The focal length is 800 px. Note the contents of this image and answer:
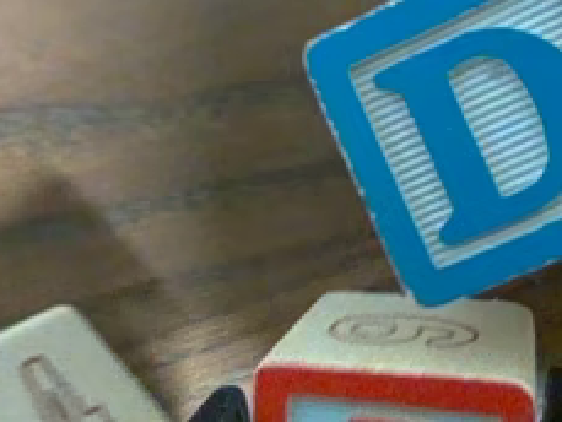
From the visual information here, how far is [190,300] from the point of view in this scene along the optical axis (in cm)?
12.3

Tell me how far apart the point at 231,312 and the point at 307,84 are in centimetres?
3.6

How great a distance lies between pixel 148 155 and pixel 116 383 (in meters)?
0.034

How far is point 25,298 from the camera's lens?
13.1 centimetres

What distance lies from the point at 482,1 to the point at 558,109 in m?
0.012

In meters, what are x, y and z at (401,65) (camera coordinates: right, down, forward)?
(0.012, -0.014, 0.076)

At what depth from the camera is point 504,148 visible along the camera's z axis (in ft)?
0.248

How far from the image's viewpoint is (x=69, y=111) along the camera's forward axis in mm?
124

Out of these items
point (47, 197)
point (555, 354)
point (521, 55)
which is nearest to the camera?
point (521, 55)

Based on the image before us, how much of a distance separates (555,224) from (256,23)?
5.7 cm

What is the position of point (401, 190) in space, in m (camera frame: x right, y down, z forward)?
(0.012, -0.002, 0.079)

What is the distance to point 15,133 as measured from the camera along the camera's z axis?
0.128 metres

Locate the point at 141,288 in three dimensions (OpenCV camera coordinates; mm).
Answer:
(-21, 11, 125)

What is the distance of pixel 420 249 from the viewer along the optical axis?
7.9 cm

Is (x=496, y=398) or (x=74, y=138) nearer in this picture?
(x=496, y=398)

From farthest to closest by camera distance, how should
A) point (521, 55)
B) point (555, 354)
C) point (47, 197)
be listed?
1. point (47, 197)
2. point (555, 354)
3. point (521, 55)

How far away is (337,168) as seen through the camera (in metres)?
0.113

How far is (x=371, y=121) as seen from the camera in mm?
79

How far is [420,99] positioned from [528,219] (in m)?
0.016

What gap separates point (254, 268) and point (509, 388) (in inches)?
1.93

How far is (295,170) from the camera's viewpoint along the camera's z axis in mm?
115

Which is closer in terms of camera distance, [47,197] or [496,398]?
[496,398]

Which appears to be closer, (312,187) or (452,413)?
(452,413)
